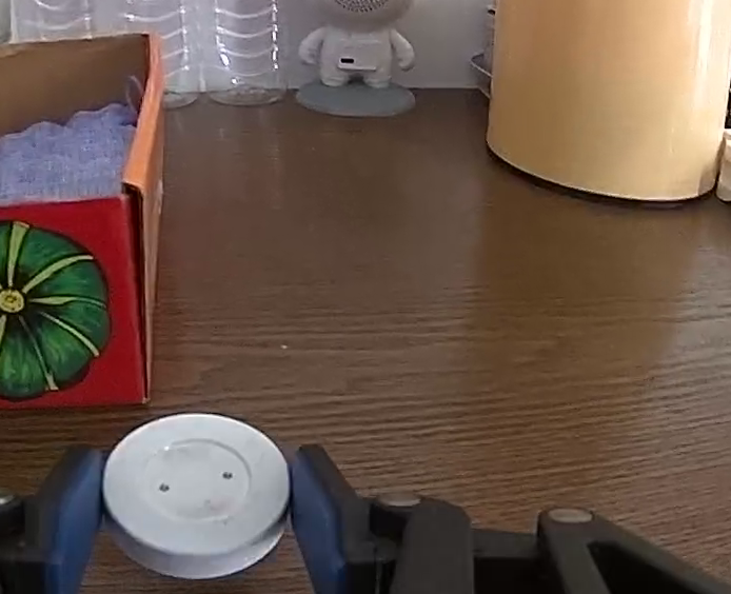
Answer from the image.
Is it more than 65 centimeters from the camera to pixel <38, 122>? No
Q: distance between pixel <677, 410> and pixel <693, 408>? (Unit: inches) They're about 0.3 inches apart.
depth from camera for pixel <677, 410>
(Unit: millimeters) About 244 millimeters from the camera.
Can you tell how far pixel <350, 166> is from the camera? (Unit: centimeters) 41.7 centimeters.
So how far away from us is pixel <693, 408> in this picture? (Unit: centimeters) Somewhere near 24.6 centimeters.
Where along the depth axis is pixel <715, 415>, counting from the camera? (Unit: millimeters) The depth is 242 millimeters.
